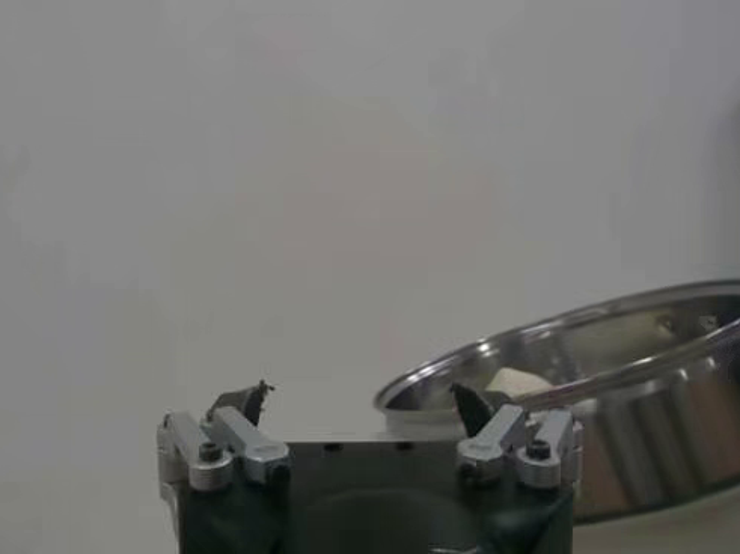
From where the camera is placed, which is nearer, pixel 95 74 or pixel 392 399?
pixel 392 399

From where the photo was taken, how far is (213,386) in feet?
2.15

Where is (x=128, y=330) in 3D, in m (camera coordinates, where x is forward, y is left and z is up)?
(0.634, 0.320, -0.071)

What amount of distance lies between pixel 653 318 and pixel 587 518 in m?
0.26

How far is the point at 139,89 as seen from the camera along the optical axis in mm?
664

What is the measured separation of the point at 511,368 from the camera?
0.51 meters

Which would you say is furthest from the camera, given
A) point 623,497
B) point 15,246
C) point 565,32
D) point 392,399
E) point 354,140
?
point 565,32

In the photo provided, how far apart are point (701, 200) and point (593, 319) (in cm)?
59.6

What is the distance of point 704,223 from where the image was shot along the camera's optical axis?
925mm

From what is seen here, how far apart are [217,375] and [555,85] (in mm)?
719

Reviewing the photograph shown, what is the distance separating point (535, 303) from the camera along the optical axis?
2.624 feet

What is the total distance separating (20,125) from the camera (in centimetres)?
61.7

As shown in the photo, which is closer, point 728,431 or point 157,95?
point 728,431

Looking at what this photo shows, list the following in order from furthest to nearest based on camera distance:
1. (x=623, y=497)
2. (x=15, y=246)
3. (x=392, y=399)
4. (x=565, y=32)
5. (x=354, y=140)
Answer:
(x=565, y=32)
(x=354, y=140)
(x=15, y=246)
(x=392, y=399)
(x=623, y=497)

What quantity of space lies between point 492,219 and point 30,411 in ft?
2.31

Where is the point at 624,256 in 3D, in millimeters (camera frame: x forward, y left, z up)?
(861, -425, 34)

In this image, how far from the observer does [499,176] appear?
0.81m

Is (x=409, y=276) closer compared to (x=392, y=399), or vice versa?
(x=392, y=399)

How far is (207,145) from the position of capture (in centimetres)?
68.3

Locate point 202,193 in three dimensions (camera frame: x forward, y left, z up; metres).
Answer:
(0.675, 0.234, 0.116)

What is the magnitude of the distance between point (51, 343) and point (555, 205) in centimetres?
77.3

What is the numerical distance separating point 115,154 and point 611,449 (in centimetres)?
65.9

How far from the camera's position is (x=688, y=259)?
0.90 m
